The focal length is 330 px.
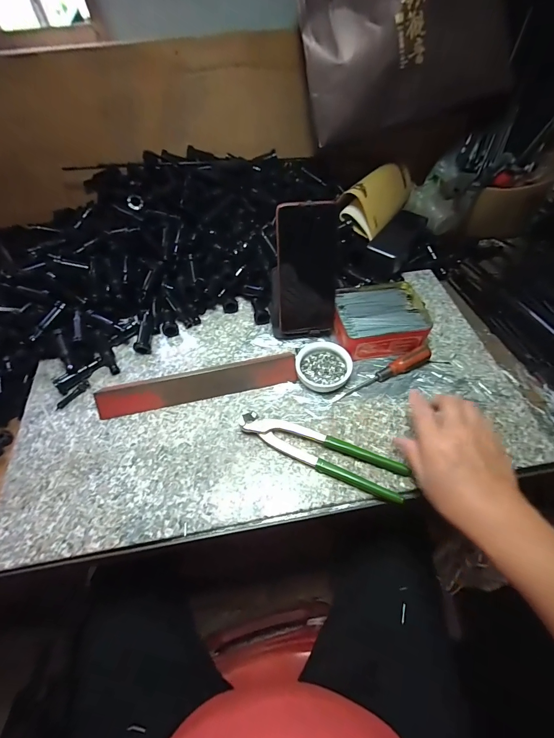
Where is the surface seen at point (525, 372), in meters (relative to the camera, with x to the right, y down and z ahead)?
(0.365, 0.005, 0.493)

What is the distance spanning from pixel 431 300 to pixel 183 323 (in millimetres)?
403

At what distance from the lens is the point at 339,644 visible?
426 mm

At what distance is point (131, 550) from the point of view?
34.9 centimetres

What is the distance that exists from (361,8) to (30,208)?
75.4 centimetres

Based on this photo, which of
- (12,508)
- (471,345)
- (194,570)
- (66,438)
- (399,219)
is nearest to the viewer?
(12,508)

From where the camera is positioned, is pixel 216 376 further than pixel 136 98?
No

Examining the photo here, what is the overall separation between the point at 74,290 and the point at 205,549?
0.683m

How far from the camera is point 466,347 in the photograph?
1.602 feet

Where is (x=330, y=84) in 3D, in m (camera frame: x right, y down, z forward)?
(0.078, -0.410, 0.482)

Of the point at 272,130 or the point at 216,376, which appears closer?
the point at 216,376

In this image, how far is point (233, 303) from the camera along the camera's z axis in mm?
529

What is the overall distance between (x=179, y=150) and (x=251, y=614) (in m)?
1.081

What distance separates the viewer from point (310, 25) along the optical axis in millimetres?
449

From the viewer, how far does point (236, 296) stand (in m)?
0.555

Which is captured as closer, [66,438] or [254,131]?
[66,438]

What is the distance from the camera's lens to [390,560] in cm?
45.6

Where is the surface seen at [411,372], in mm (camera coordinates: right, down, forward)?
(184, 4, 458)

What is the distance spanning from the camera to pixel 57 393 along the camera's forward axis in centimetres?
45.8

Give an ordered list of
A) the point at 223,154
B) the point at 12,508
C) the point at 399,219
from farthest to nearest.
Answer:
the point at 223,154
the point at 399,219
the point at 12,508

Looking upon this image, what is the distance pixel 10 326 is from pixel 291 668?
24.68 inches

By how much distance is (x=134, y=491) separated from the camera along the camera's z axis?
377mm

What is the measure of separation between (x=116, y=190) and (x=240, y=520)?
1.888ft
